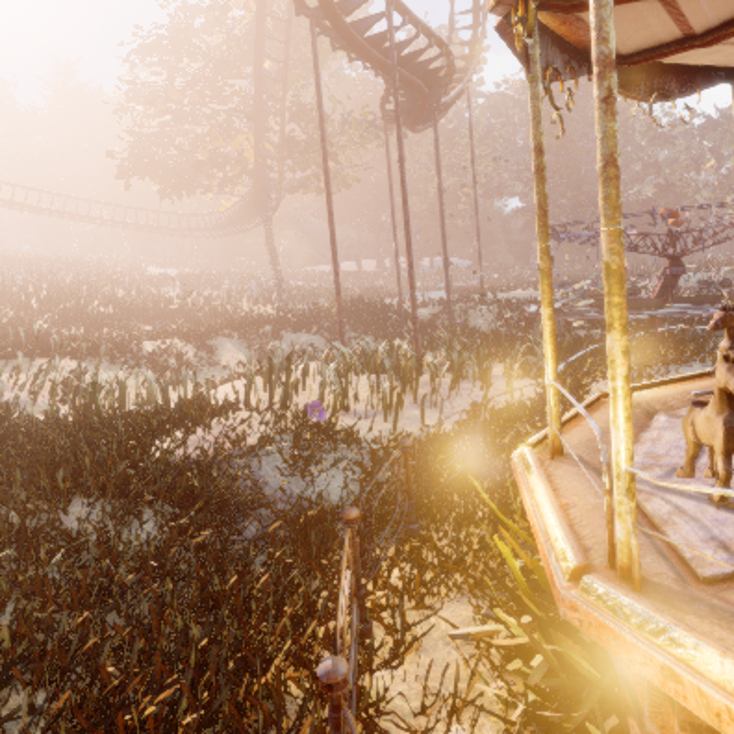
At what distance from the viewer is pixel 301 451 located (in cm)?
922

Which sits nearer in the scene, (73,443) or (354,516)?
(354,516)

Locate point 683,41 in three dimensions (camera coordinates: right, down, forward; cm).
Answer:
(279, -287, 504)

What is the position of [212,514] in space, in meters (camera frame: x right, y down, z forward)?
(-1.87, 1.76, 7.31)

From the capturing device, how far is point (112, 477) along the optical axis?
7.51 m

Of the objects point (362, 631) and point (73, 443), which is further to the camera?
point (73, 443)

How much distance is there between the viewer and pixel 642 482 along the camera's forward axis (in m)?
4.19

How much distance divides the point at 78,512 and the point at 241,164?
29.5 meters

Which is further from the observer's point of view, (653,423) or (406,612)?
(406,612)

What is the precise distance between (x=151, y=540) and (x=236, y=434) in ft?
8.05

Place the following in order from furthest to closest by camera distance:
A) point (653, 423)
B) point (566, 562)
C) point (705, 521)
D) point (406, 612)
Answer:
1. point (406, 612)
2. point (653, 423)
3. point (705, 521)
4. point (566, 562)

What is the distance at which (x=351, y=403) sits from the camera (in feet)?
41.5

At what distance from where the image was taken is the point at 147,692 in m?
4.17

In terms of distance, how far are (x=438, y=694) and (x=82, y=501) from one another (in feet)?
15.3

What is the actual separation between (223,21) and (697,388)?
33786 millimetres

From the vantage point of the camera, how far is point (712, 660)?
2.19 meters

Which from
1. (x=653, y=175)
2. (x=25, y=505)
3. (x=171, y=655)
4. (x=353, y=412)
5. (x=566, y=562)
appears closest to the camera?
(x=566, y=562)

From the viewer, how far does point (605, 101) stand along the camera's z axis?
2.52 meters

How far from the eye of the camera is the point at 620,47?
17.1 ft

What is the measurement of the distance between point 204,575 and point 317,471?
2.91 metres

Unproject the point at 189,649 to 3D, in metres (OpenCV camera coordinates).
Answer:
(-1.42, 2.26, 4.92)

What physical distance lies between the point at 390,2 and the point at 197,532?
1301 centimetres

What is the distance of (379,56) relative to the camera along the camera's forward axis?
15419 mm
